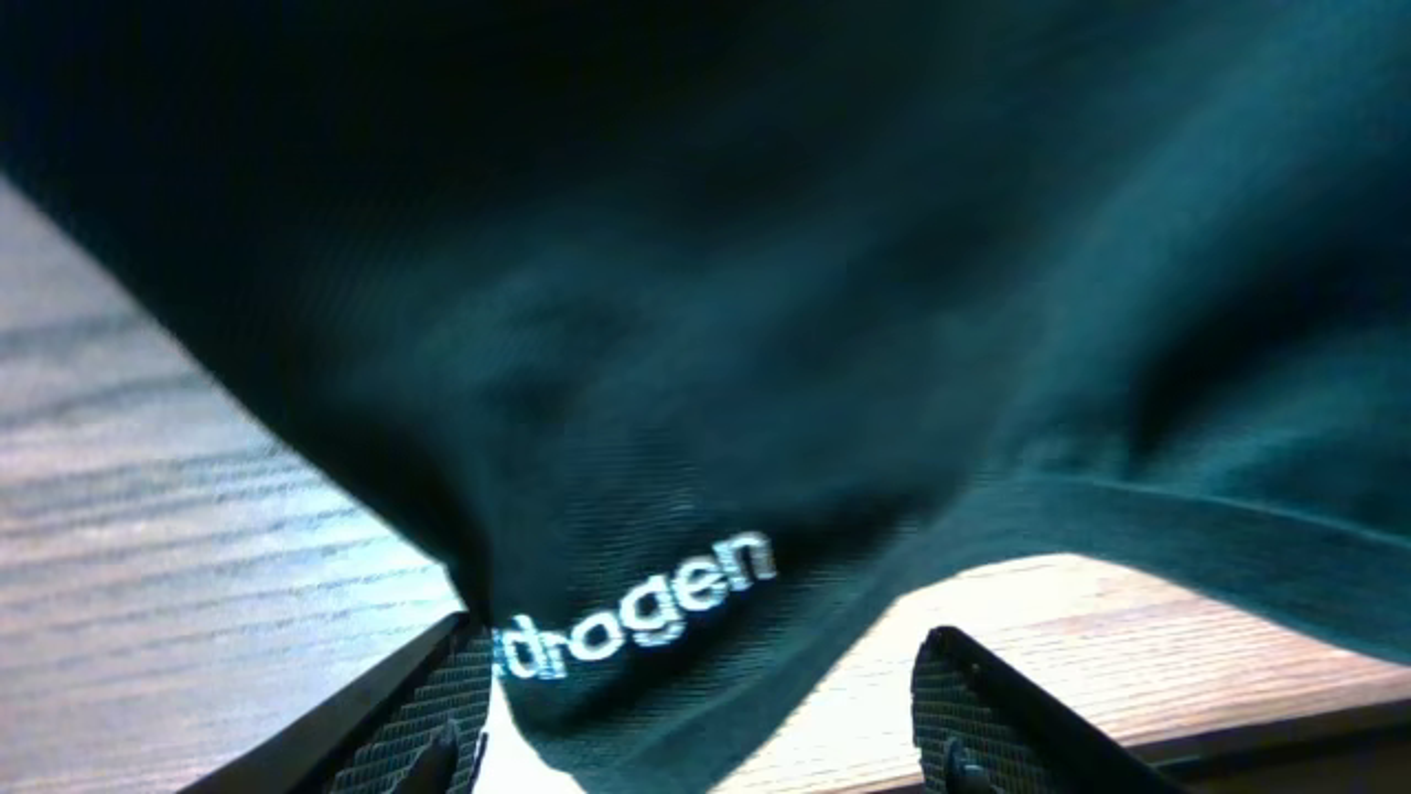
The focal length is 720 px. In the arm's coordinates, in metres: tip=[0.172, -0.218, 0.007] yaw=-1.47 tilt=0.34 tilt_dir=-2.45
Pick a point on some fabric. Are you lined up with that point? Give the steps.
Fabric: pixel (772, 307)
Where the gripper would land: (698, 643)
Offset right in the image ≈ 0.010 m
Offset up in the image ≈ 0.042 m
Image right, in the arm's axes = (cos(yaw), sin(yaw)) = (cos(-1.47), sin(-1.47)) = (0.101, -0.995)
Image up, in the arm's axes = (-sin(yaw), cos(yaw)) = (0.995, 0.101)
Move = offset right × image right + offset up × image up = 0.010 × (0.101, -0.995) + 0.042 × (0.995, 0.101) = (0.043, -0.006) m
Goal = tip + move = (0.172, -0.218) + (0.043, -0.006) = (0.215, -0.224) m
Length of the move = √(0.043² + (-0.006)²) = 0.043 m
Lined up (within 0.02 m)? 0.043 ≥ 0.02, so no
